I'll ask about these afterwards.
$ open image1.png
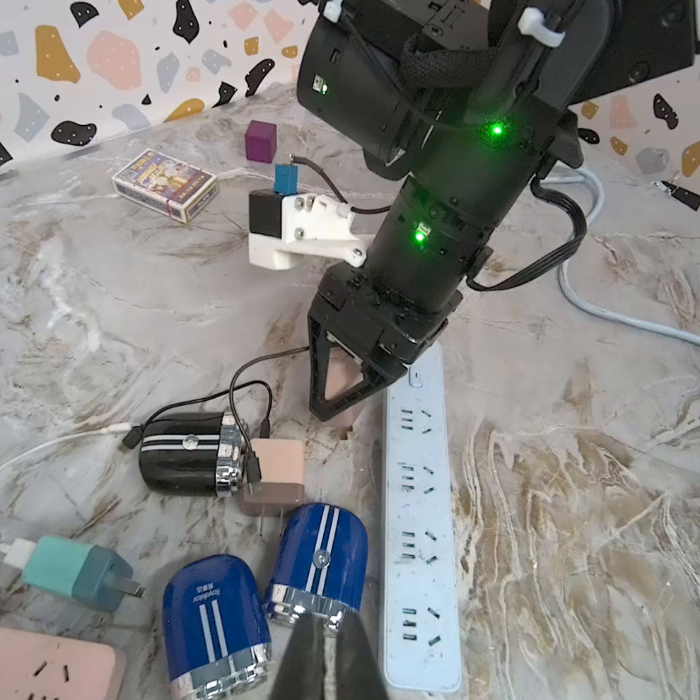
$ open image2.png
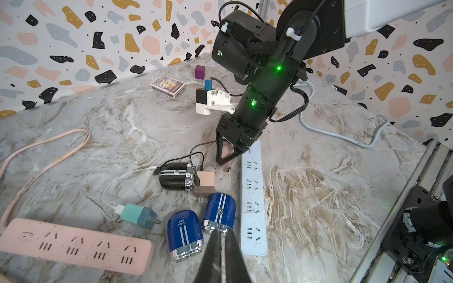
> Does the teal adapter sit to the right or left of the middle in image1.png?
left
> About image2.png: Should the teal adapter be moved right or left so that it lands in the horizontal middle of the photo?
right
